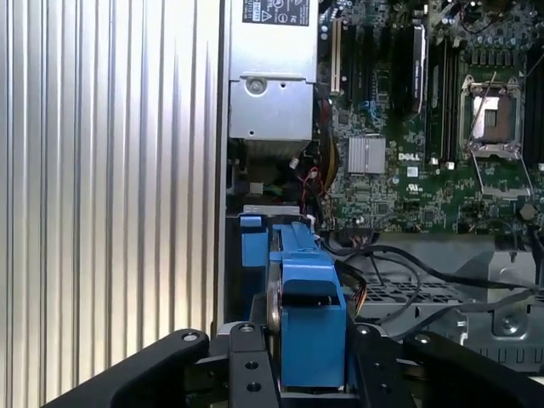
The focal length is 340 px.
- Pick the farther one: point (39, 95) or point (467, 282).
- That would be point (39, 95).
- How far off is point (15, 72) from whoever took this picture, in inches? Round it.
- Maybe 16 inches.
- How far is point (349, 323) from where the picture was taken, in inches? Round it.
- Approximately 5 inches.
